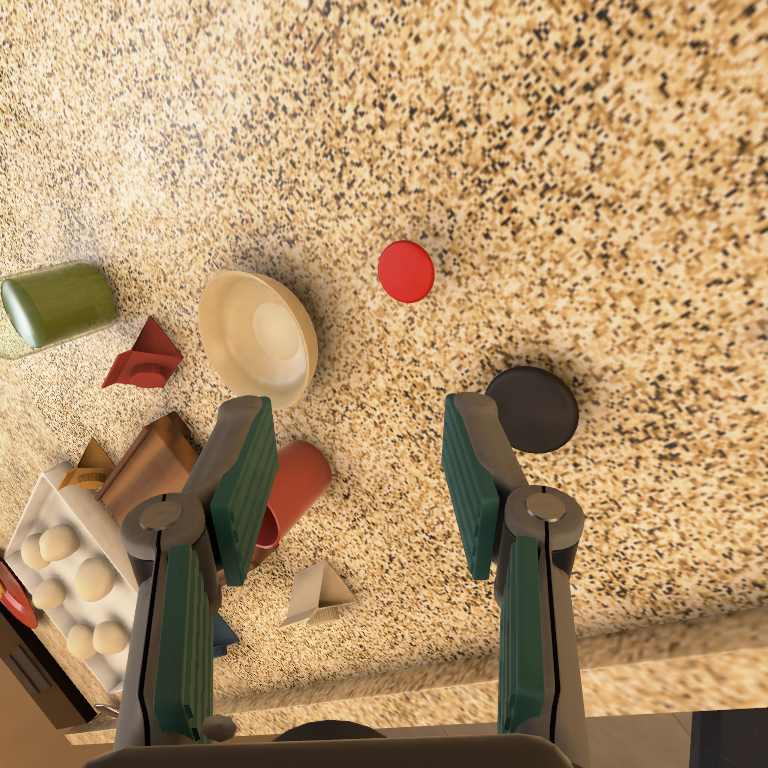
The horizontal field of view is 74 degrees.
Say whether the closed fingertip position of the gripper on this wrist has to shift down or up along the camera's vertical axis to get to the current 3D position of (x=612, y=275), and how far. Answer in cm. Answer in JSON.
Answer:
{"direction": "up", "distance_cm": 7.6}

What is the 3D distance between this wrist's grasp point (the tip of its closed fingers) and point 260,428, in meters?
0.027

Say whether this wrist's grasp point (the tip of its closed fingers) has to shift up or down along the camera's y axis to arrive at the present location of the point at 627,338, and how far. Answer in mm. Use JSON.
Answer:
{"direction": "up", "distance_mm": 44}

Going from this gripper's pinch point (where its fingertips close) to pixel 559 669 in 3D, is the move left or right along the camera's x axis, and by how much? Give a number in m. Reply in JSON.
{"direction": "right", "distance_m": 0.031}

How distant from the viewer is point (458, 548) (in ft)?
1.324

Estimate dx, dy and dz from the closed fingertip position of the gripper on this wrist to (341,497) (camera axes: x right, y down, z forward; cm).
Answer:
(-3.1, 8.1, 31.8)

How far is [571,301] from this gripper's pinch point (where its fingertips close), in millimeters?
194

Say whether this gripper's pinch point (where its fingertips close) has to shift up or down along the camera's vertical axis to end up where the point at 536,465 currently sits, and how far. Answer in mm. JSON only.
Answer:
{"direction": "down", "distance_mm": 34}

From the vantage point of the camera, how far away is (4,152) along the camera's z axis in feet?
1.671

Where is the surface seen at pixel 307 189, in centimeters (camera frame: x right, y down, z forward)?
(-5.1, -13.0, 34.1)

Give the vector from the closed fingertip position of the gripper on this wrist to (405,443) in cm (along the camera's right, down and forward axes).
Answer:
(2.3, 2.5, 25.3)

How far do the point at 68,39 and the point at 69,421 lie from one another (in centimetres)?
46.4

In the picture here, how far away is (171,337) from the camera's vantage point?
0.489 metres

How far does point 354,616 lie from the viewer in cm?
51.9

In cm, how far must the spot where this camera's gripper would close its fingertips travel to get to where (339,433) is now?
28.9

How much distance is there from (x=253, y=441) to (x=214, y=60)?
32.4cm

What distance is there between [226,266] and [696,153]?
1.059 ft

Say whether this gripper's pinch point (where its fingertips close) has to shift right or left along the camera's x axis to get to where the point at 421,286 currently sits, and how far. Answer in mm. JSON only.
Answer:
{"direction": "right", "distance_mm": 28}

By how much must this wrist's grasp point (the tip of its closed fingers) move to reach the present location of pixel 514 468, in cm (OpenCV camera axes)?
(3.5, -0.1, -2.3)

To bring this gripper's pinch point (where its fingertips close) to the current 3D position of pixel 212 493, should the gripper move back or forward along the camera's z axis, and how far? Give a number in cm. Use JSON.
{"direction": "back", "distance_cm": 2.6}
